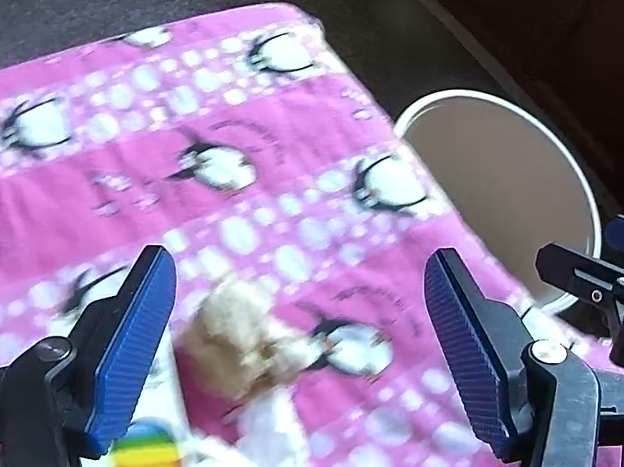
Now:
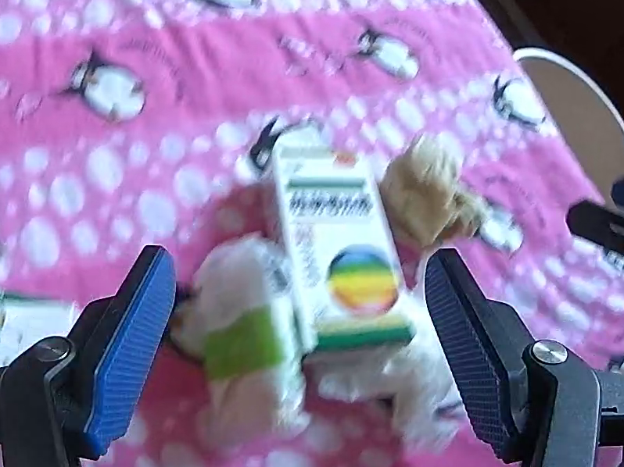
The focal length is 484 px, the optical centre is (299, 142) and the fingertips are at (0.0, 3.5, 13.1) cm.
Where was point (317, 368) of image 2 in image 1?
out of view
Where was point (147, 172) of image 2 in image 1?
out of view
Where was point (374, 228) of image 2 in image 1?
[162, 396]
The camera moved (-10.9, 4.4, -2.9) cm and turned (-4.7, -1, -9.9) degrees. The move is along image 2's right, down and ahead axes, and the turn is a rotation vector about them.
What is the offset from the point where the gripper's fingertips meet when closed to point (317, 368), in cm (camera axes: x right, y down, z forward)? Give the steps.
Same point in image 1: out of view, so can't triangulate
Depth by eye: about 19.2 cm
Right of the camera: about 0.8 cm
Down from the camera: about 9.7 cm
From the fingertips = (right, down, depth) - fingertips = (0.8, 9.7, 19.2) - (0.0, 3.5, 13.1) = (0.8, 6.2, 6.1) cm
Would closing now pinch that exact spot? no
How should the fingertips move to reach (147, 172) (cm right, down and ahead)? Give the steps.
Same point in image 1: out of view, so can't triangulate
Depth by eye: about 24.0 cm
Right of the camera: about -7.8 cm
Down from the camera: about 1.5 cm
From the fingertips = (right, down, depth) - fingertips = (-7.8, 1.5, 24.0) - (0.0, 3.5, 13.1) = (-7.8, -2.0, 10.9) cm
Would closing now pinch that exact spot? no
